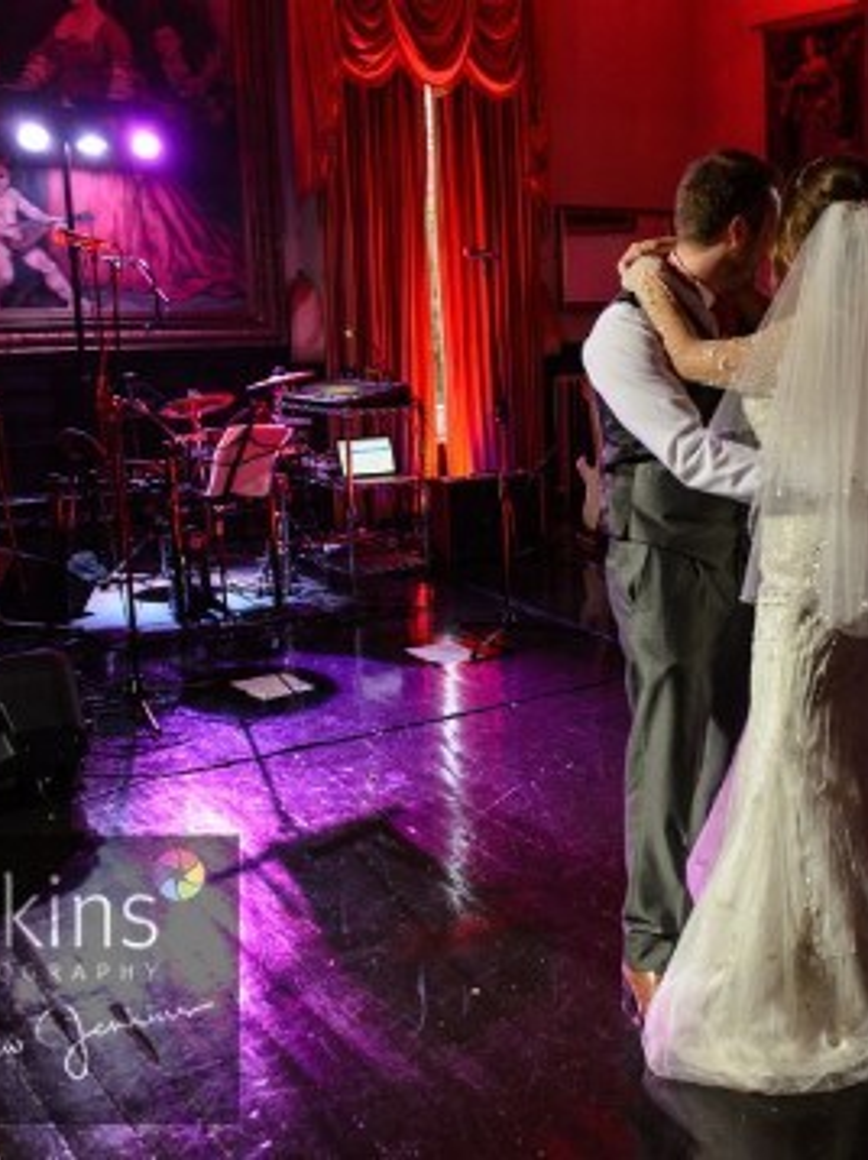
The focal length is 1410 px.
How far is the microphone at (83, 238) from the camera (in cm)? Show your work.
Opposite edges: (51, 236), (116, 246)
True span parallel to the image plane ≈ 22.0 cm
Apparent span = √((116 − 51)² + (246 − 236)²) = 66 px
Distance from the camera = focal length × true span / apparent span = 1410 × 22.0 / 66 = 470.0 cm
